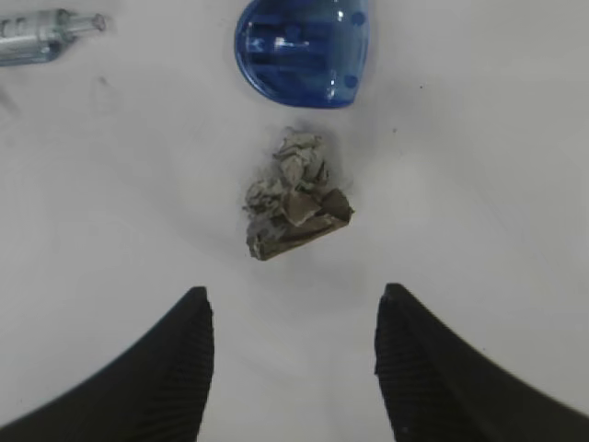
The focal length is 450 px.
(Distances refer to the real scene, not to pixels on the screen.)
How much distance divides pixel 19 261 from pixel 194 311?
126mm

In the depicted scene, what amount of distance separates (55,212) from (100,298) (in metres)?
0.041

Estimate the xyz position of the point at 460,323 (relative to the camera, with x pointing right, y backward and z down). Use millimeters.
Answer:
(69, -192, 51)

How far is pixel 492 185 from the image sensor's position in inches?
6.62

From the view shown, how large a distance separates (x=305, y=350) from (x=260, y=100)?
110mm

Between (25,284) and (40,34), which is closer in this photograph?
(40,34)

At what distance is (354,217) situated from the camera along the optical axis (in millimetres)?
175

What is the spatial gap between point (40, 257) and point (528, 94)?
0.196m

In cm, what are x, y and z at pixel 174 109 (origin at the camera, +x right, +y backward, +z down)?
(-4.4, -16.2, -3.4)

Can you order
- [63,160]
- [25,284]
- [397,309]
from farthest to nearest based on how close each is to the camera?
1. [25,284]
2. [63,160]
3. [397,309]

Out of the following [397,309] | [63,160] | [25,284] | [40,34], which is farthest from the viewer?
[25,284]

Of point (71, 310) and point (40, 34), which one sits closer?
point (40, 34)

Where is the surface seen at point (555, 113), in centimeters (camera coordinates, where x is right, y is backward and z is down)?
(9.0, -15.8, -3.1)

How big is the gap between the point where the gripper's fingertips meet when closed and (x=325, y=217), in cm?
3.6

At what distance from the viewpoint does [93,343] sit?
0.202 meters

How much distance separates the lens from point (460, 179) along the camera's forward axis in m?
0.168

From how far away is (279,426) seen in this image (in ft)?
0.718

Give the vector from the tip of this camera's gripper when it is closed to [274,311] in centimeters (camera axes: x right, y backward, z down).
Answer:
(-0.8, -7.2, 2.1)

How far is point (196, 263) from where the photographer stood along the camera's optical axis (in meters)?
0.185

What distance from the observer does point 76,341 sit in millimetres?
202

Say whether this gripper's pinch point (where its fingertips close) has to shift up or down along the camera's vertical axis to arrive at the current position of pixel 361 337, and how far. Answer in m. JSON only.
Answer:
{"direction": "down", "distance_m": 0.033}

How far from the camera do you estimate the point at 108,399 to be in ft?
0.230

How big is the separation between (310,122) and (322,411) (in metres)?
0.137

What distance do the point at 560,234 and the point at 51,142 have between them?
0.195 metres

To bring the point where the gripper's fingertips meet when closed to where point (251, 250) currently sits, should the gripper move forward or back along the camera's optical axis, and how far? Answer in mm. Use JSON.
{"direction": "forward", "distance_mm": 40}

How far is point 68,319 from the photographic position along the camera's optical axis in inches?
7.79
